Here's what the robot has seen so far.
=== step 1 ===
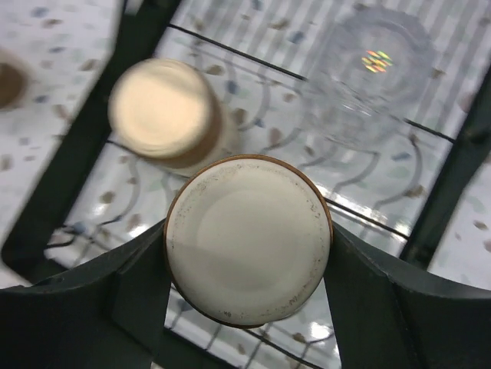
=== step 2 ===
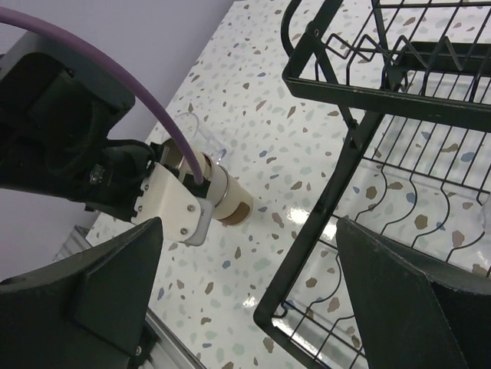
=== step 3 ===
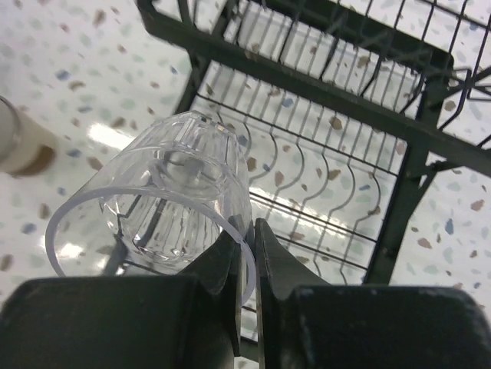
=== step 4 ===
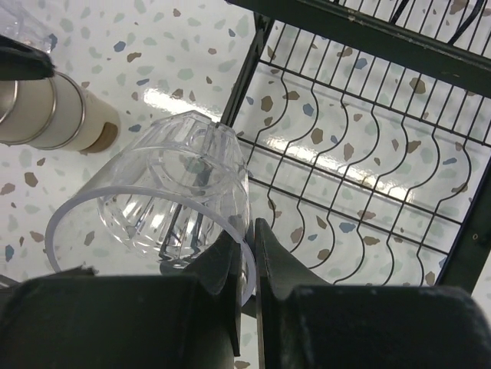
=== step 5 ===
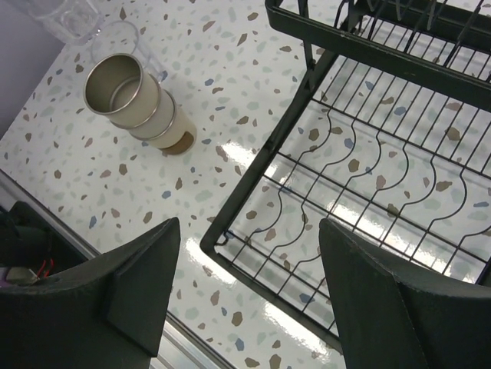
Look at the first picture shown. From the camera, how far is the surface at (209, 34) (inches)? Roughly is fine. 12 inches, roughly.
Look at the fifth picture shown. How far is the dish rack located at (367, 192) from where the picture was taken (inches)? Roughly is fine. 16 inches from the camera.
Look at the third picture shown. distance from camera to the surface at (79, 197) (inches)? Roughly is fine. Roughly 4 inches from the viewpoint.
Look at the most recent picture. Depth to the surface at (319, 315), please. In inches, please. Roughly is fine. Roughly 15 inches.
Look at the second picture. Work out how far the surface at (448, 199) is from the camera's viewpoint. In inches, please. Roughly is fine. 14 inches.
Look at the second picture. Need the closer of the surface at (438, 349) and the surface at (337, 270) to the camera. Should be the surface at (438, 349).
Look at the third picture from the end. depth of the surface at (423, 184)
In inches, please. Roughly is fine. Roughly 12 inches from the viewpoint.
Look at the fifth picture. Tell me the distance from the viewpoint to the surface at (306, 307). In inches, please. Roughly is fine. 15 inches from the camera.
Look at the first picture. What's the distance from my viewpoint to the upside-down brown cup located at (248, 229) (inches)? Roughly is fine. Close to 4 inches.
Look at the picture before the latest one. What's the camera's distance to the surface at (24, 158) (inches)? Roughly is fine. About 15 inches from the camera.
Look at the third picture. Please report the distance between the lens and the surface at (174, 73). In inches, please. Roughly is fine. It's about 16 inches away.
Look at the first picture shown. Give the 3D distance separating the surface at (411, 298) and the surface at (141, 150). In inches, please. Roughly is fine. The distance is about 7 inches.
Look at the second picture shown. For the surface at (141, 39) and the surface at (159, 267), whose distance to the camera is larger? the surface at (141, 39)
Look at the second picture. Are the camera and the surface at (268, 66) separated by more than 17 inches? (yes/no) yes
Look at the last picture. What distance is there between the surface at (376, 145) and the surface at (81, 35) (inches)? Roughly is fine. It's about 16 inches.
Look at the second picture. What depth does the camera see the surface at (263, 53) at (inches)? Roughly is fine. 25 inches from the camera.
